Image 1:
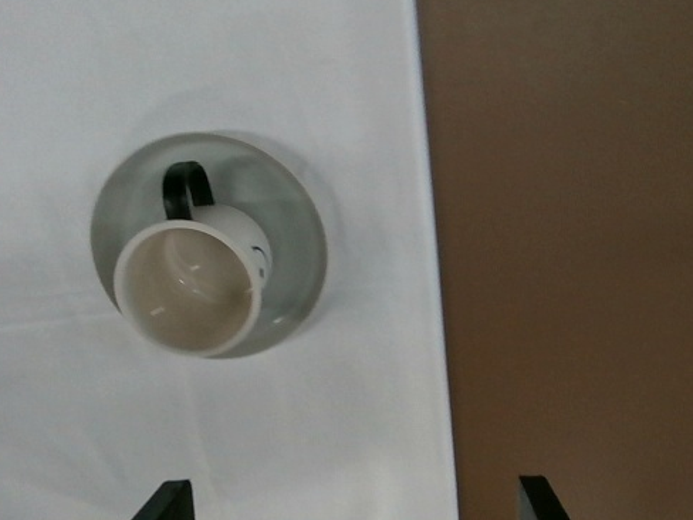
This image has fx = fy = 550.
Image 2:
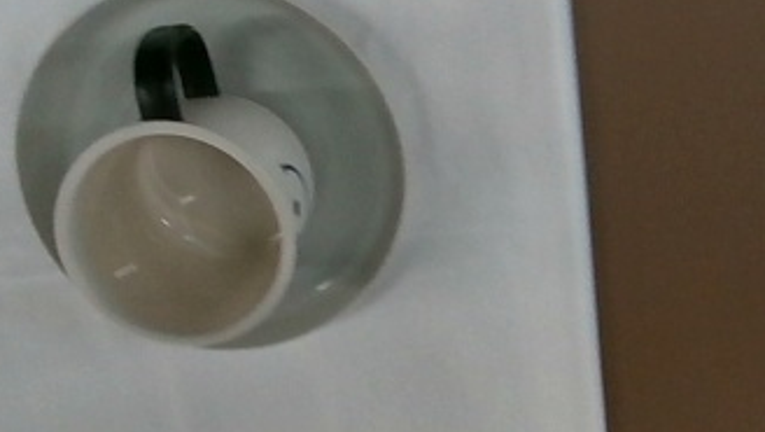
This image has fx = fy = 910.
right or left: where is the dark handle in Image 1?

Left.

